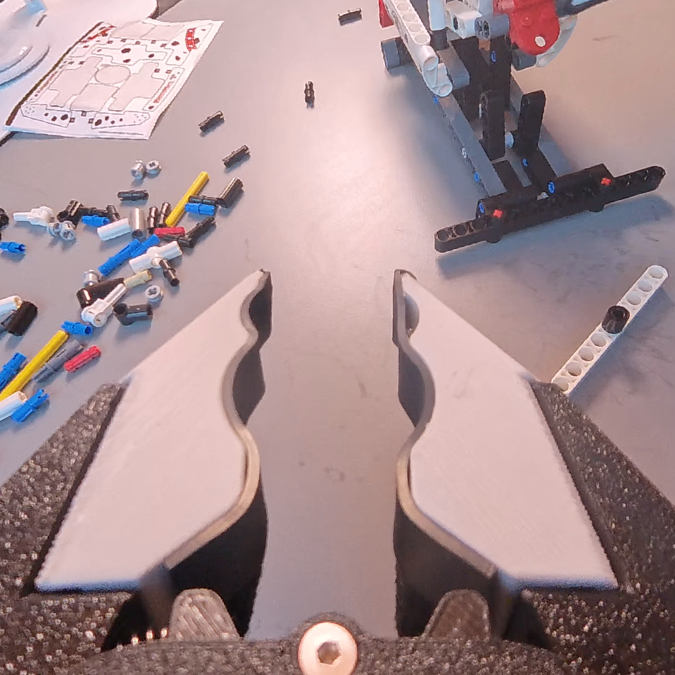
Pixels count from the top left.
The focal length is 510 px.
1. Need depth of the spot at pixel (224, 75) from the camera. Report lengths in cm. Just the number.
33.7
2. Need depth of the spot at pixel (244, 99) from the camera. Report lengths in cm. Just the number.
31.7
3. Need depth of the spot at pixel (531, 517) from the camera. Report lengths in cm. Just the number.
7.1
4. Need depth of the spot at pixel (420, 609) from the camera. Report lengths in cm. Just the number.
15.5
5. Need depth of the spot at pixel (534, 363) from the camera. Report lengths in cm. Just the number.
19.2
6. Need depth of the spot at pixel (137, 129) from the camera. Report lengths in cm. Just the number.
31.4
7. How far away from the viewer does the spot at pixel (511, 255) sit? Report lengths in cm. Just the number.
22.1
